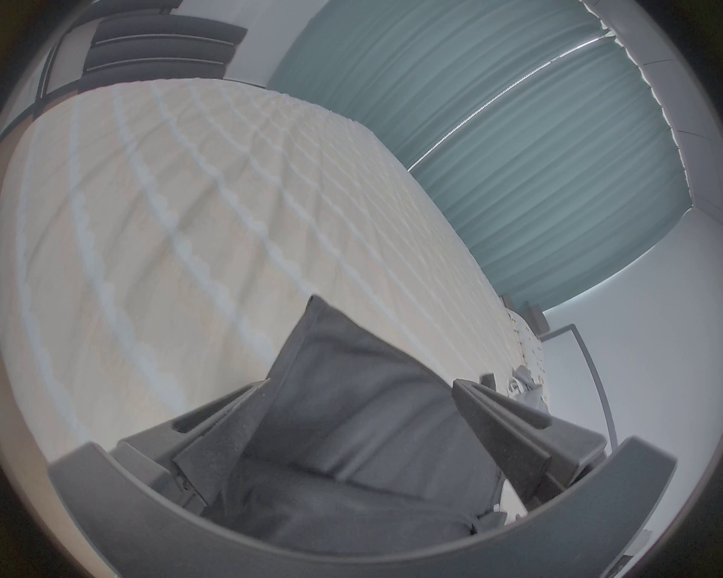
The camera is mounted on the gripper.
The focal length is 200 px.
Could you figure out which of the point at (287, 298) and the point at (359, 169) is farther away?
Answer:
The more distant is the point at (359, 169).
Which is the closer of the two, the point at (312, 247) or the point at (496, 401)?
Answer:
The point at (496, 401), by the look of it.
farther from camera: the point at (322, 285) than the point at (469, 244)?
Answer:
no
how far away is the point at (467, 189) from the camera in this shot
In inches, please. No need to be exact.
Answer:
Roughly 48 inches.
How far apart, point to point, are the point at (467, 189) and the point at (322, 285), in inches? No need to be exact.
Answer:
About 58 inches, straight-line.
